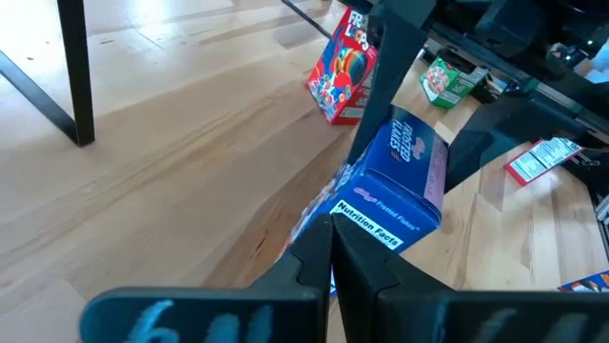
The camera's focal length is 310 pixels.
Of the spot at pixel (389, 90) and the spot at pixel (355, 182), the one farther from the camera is the spot at pixel (389, 90).
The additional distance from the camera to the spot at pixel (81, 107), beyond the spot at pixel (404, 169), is 5.1 centimetres.
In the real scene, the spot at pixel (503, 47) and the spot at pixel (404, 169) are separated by 7.3 centimetres, point to point.
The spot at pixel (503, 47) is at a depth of 14.1 centimetres.
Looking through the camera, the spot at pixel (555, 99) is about 14.4 centimetres away.
